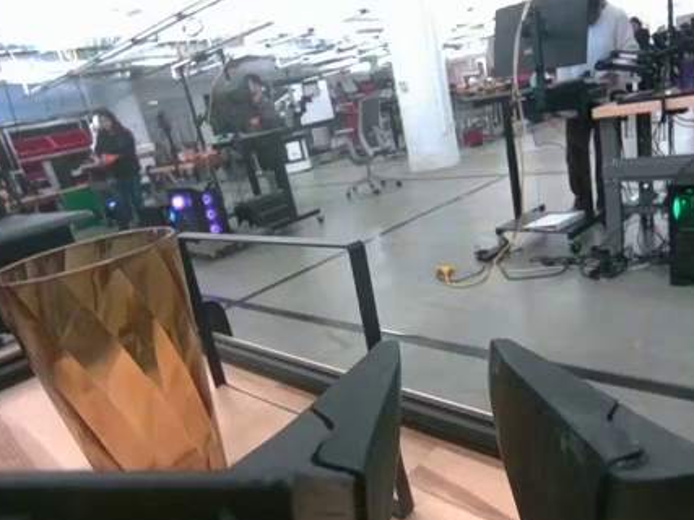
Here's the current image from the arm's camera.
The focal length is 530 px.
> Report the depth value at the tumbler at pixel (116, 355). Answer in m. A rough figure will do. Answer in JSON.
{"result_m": 0.27}
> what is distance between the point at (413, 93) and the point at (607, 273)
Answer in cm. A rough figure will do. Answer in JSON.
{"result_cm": 312}
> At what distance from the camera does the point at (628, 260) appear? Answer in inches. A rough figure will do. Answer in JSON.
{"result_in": 100}
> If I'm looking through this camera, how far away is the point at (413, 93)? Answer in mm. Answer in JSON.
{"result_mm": 5072}
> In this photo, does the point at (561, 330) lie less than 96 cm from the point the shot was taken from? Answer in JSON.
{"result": false}
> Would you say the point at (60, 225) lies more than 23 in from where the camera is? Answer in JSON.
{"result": true}
